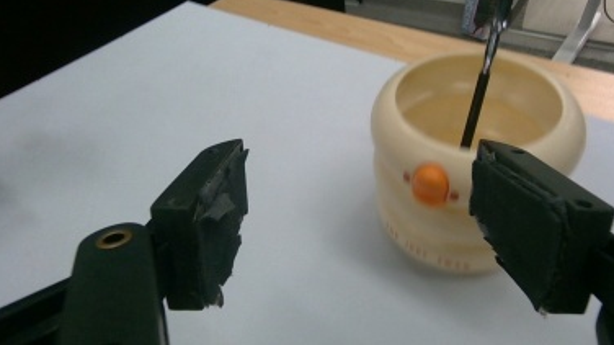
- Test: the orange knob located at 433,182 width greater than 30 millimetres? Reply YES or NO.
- NO
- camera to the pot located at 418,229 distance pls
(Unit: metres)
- ~0.196 metres
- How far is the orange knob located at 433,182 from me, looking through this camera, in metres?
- ~0.157 metres
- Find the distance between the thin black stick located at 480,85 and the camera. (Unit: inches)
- ~8.0 inches
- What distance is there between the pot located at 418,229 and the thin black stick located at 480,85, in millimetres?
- ~89 millimetres
